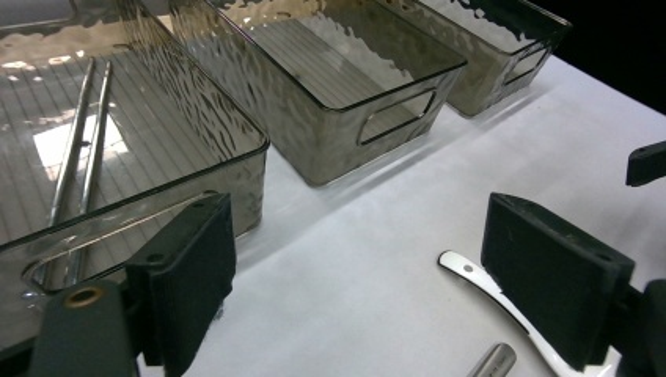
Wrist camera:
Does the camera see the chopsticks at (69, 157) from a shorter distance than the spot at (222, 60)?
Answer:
Yes
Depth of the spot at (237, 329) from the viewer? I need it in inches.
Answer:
7.6 inches
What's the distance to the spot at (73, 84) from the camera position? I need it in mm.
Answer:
289 millimetres
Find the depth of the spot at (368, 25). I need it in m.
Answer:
0.347 metres
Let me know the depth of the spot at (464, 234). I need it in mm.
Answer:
264 millimetres
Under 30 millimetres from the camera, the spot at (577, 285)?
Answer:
No
